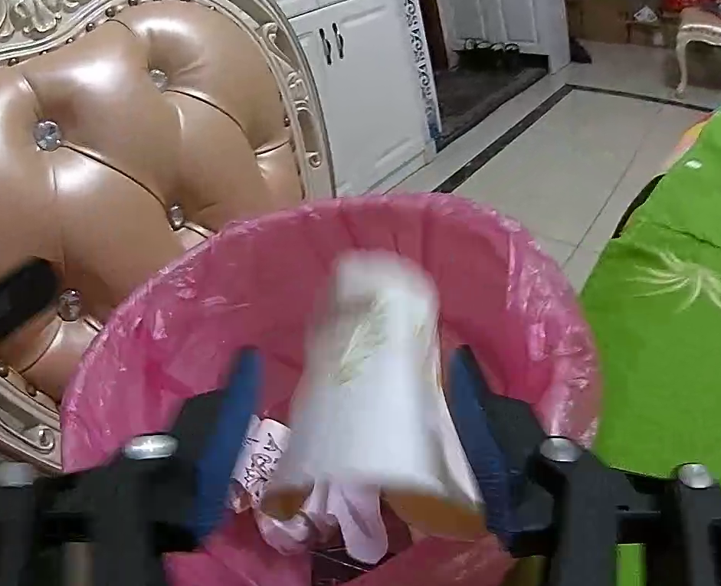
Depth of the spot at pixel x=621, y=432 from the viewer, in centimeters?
Roughly 17.0 centimeters.
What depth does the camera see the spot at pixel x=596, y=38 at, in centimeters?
About 314.8 centimeters from the camera.
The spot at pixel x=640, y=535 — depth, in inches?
About 2.7 inches.
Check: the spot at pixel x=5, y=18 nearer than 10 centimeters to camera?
no
